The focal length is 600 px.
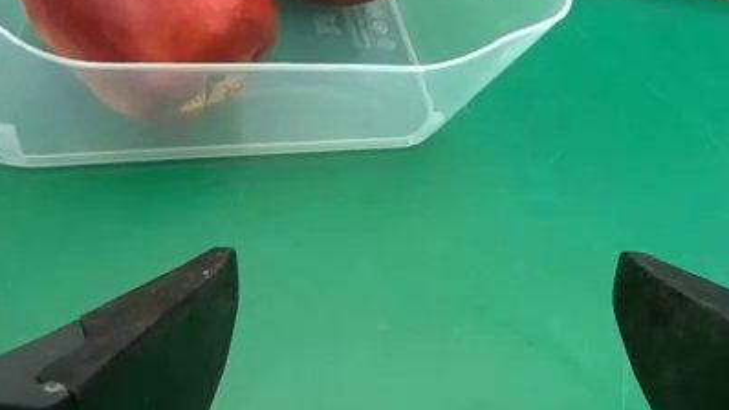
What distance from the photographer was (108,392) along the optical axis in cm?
7.0

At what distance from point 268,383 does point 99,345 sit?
118 mm

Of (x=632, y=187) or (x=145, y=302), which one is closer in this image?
(x=145, y=302)

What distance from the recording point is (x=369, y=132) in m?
0.224

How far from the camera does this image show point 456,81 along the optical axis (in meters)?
0.202

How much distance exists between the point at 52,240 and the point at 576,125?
0.232m

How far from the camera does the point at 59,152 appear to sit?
0.604ft

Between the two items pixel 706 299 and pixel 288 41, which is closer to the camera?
pixel 706 299

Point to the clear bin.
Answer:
[497,33]

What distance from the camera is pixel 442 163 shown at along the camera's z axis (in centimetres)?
24.8

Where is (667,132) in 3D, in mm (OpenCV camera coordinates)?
(160, -38, 313)

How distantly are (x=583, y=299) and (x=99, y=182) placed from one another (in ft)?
0.616

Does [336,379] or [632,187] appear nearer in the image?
[336,379]

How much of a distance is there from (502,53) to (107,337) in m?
0.157

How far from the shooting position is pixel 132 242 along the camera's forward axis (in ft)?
0.617

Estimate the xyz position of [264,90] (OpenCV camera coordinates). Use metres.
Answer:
(-0.030, -0.034, 0.176)

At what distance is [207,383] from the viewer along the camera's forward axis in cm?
9.7

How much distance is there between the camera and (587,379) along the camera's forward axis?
226 mm
